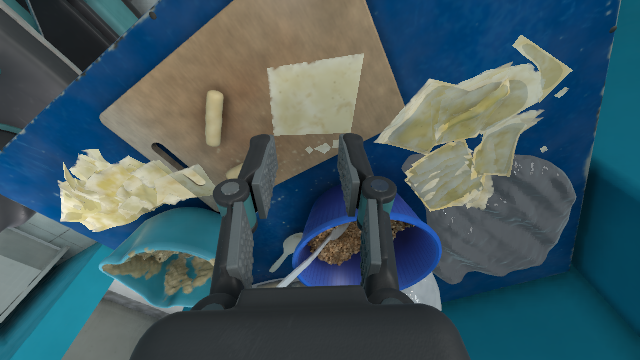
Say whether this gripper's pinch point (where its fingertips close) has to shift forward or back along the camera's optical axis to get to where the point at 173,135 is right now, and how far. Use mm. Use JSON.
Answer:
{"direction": "forward", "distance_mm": 86}

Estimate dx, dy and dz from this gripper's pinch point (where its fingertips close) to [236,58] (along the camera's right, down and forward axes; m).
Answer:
(-0.057, -0.084, 0.046)

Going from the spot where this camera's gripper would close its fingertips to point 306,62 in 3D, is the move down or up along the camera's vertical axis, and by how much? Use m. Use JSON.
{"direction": "up", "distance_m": 0.083}

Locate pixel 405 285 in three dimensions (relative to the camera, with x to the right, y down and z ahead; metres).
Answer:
(0.101, 0.125, 0.283)

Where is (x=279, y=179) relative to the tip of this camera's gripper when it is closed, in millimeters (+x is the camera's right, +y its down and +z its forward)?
(-37, 8, 123)

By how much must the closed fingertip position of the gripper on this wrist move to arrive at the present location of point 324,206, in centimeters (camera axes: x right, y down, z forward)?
(1.2, 3.6, 10.9)

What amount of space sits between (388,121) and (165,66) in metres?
0.189

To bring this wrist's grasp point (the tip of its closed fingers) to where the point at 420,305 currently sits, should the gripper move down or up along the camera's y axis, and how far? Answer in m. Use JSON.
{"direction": "down", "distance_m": 0.038}

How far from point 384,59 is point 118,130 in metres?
0.241

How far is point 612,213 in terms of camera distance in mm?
286

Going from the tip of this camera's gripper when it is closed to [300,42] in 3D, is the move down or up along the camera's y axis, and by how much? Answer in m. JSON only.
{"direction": "up", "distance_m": 0.093}

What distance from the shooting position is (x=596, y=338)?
364 mm

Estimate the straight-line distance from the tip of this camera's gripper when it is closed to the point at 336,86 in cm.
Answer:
9.4

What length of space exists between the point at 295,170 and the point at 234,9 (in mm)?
143

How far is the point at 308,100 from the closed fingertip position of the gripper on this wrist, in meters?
0.090

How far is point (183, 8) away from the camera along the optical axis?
168mm

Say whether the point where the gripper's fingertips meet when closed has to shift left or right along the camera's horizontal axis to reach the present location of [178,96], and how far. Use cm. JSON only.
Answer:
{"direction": "left", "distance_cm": 11.1}

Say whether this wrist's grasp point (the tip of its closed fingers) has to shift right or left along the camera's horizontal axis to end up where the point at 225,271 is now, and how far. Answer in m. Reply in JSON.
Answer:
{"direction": "left", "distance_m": 0.023}

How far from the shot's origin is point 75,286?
104.3cm

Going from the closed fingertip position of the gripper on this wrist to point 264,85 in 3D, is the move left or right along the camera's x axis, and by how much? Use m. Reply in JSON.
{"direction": "left", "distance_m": 0.038}
